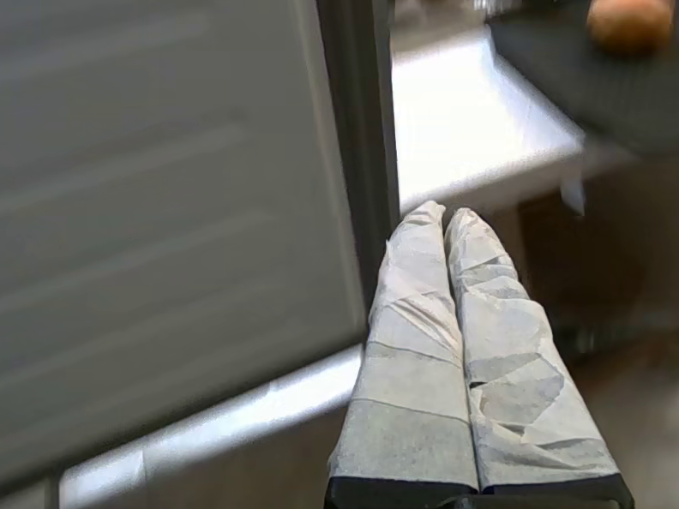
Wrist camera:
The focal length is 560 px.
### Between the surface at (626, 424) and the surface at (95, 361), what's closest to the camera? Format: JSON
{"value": "surface at (95, 361)"}

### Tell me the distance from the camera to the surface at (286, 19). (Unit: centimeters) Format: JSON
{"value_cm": 23.3}

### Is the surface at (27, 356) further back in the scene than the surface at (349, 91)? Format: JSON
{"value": true}

